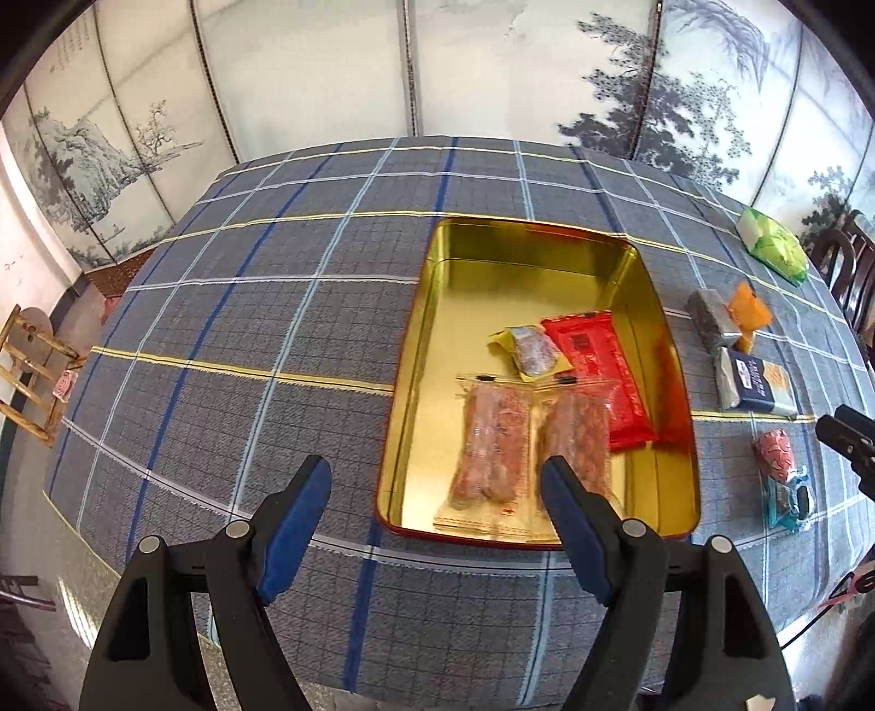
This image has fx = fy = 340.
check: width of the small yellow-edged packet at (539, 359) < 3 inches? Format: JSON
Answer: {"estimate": true}
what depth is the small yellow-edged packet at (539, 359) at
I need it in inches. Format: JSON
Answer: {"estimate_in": 8.4}
